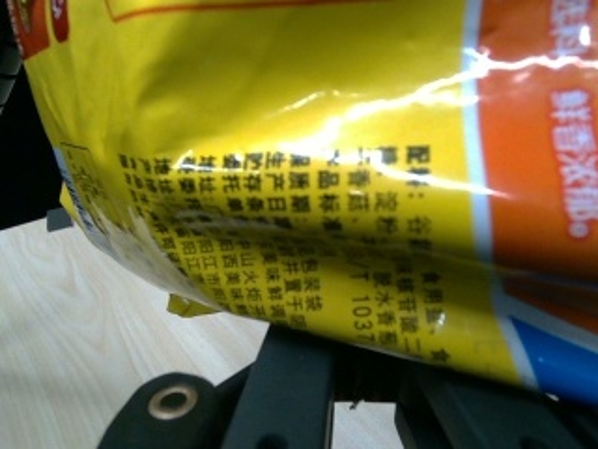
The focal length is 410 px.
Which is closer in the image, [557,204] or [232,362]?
[557,204]

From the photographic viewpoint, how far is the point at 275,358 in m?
0.064

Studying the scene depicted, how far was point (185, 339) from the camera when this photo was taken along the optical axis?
0.804ft

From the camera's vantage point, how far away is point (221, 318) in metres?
0.260

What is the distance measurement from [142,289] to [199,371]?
0.095m

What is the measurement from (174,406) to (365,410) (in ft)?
0.528

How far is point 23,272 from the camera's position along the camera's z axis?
1.046 ft

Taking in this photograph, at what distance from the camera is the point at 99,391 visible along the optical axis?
214mm

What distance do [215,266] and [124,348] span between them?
0.211m

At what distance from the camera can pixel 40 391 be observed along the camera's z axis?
8.52 inches

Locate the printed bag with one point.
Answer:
(329,141)

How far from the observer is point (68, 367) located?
0.755ft

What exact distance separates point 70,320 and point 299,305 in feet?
0.844

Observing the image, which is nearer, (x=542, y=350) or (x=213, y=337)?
(x=542, y=350)

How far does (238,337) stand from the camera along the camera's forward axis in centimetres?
24.5

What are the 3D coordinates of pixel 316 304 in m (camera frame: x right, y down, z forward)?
(0.003, 0.012, 0.060)

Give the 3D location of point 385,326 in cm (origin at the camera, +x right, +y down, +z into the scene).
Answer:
(1.3, 1.5, 5.9)
